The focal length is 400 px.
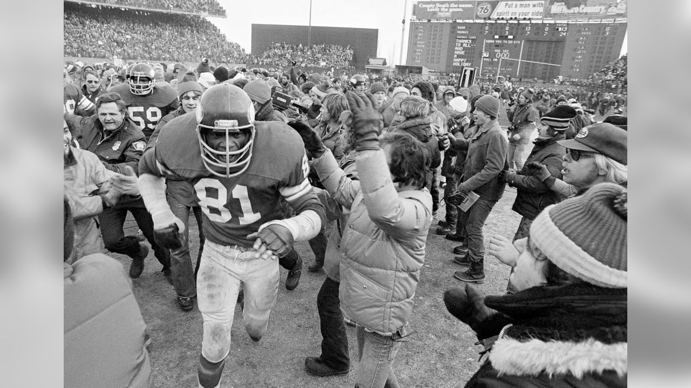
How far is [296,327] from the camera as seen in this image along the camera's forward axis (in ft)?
11.1

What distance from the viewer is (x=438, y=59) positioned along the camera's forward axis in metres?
44.3

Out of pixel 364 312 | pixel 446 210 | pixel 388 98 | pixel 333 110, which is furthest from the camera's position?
pixel 388 98

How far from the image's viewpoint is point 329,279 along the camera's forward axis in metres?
2.67

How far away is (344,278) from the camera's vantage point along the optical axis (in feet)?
7.25

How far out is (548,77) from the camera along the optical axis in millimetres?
38594

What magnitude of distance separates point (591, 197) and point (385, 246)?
113cm

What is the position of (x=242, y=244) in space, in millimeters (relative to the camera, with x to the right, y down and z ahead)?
(-636, 314, 2445)

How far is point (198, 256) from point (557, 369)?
334 centimetres

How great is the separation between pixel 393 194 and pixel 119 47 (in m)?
37.7

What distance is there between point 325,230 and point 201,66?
299 inches

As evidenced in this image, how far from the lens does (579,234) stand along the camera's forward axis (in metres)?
0.98

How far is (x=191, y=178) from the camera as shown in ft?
7.61

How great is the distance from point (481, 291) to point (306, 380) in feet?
7.40

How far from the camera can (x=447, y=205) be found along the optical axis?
5.89m

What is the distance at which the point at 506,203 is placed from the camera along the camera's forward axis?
718 centimetres

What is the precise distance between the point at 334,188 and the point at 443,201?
15.7ft

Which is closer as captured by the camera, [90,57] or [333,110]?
[333,110]

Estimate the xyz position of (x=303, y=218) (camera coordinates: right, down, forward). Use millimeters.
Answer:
(-236, 139, 2244)

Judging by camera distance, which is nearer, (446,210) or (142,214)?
(142,214)

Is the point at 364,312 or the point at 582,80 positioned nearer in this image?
the point at 364,312

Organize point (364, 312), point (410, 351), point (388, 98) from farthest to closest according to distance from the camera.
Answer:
point (388, 98)
point (410, 351)
point (364, 312)

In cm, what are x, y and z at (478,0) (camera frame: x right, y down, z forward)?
(1610, -2351, 4831)
